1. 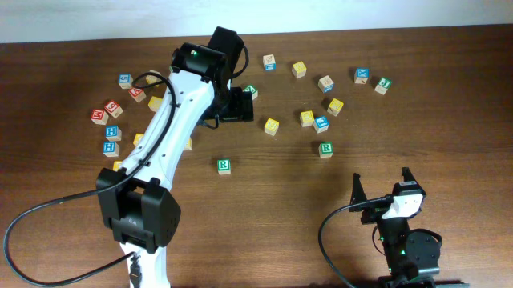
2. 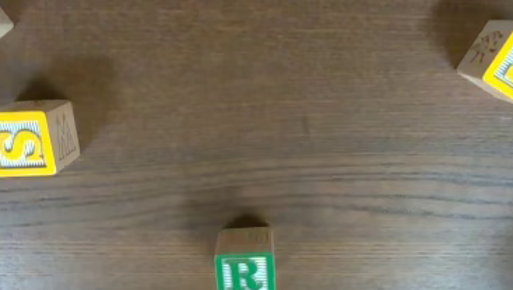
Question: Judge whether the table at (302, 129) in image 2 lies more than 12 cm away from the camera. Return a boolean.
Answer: true

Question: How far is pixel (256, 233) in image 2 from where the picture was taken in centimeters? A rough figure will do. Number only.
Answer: 25

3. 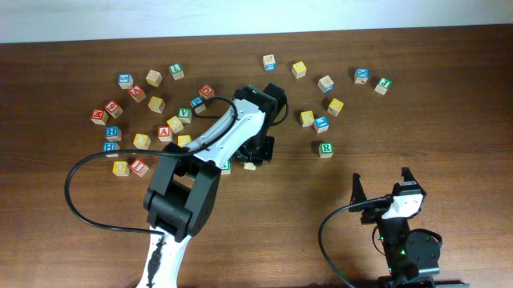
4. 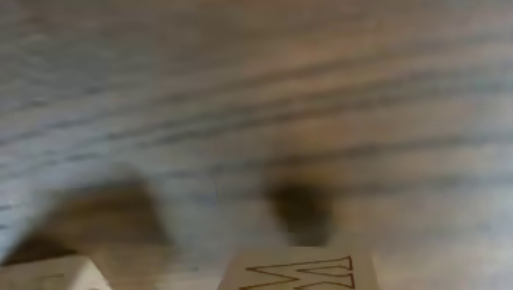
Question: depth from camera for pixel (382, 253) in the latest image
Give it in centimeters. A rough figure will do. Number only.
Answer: 11

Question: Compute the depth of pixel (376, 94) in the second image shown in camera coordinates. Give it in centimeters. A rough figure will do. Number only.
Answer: 24

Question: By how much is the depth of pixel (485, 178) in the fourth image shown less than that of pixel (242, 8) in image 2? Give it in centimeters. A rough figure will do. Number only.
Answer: 14

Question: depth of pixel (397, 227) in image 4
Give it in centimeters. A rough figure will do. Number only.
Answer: 10

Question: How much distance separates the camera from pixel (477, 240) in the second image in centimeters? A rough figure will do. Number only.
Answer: 26

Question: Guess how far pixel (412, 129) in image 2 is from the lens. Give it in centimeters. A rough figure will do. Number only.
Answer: 24

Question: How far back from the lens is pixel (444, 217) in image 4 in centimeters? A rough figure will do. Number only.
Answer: 10

